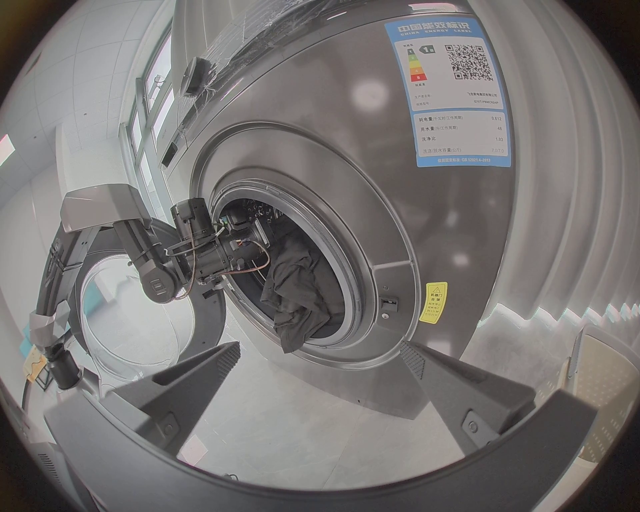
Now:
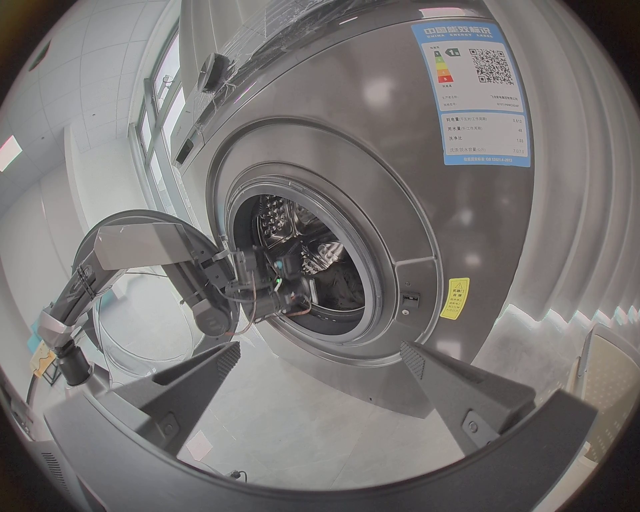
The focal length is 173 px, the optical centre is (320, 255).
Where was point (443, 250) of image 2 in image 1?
[420, 254]
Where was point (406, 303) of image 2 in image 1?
[385, 307]
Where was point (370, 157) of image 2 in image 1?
[343, 161]
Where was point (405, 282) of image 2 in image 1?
[383, 286]
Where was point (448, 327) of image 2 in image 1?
[429, 331]
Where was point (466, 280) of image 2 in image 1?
[444, 284]
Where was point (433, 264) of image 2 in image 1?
[410, 268]
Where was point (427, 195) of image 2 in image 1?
[401, 199]
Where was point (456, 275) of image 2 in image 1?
[436, 279]
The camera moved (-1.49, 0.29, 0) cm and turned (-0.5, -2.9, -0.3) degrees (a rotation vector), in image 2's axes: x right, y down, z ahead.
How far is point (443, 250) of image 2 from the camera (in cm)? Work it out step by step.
Match in image 1: (420, 254)
Lens distortion: too large to triangulate
Depth ≈ 12.8 cm
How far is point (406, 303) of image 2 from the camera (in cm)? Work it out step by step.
Match in image 1: (385, 307)
Lens distortion: too large to triangulate
Depth ≈ 18.3 cm
